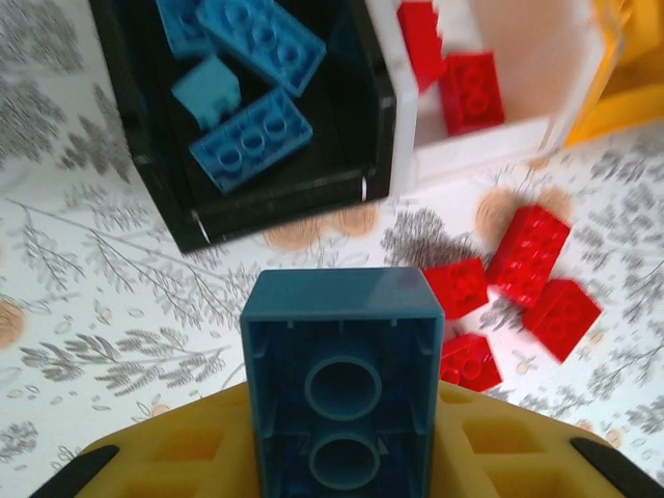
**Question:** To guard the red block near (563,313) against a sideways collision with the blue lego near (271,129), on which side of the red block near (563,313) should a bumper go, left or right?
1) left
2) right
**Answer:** 1

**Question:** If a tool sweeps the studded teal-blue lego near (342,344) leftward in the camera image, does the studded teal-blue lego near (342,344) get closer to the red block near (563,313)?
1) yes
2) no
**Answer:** 2

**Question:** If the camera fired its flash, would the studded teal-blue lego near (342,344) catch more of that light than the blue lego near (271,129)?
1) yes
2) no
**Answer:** 1

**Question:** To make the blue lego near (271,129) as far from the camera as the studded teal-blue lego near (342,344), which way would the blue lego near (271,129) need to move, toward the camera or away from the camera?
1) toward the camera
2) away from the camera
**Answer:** 1

